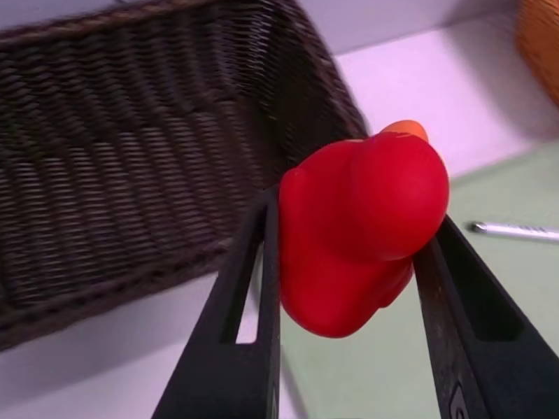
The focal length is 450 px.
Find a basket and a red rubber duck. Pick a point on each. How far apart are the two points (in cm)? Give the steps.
Basket: at (69, 167), depth ~ 36.1 cm
Red rubber duck: at (360, 226), depth ~ 9.2 cm
Difference in the image plane ~ 20.6 cm
Depth difference = 36.1 - 9.2 = 26.9 cm
Distance = sqrt(difference in the image plane**2 + depth difference**2) = sqrt(20.6**2 + 26.9**2) = 33.9 cm
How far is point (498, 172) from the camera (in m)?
0.391
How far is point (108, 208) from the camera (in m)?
0.348
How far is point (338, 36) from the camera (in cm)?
42.0
